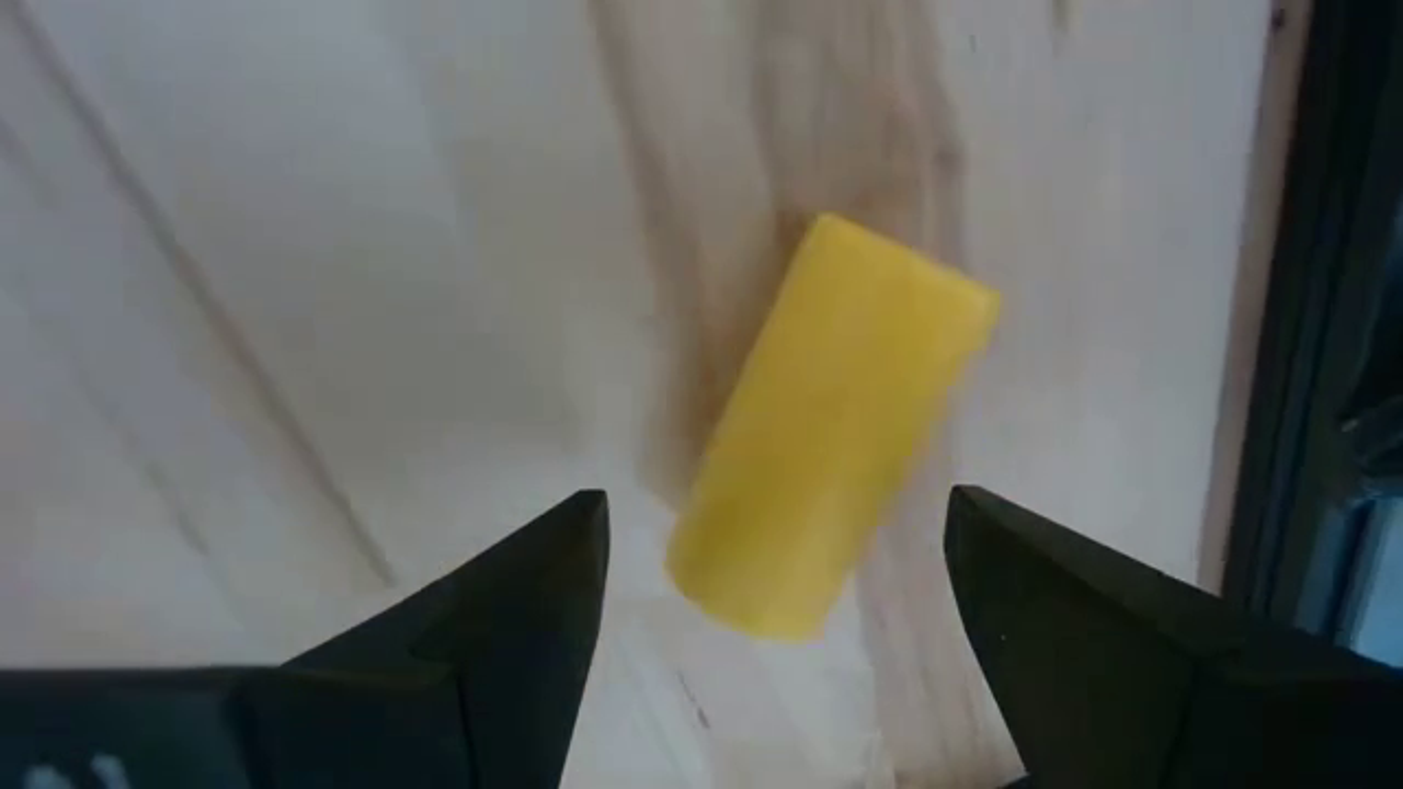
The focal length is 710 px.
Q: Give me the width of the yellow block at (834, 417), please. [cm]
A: 2.8 cm or so.
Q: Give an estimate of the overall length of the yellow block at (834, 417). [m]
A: It measures roughly 0.059 m.
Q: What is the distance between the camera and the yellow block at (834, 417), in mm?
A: The depth is 99 mm.
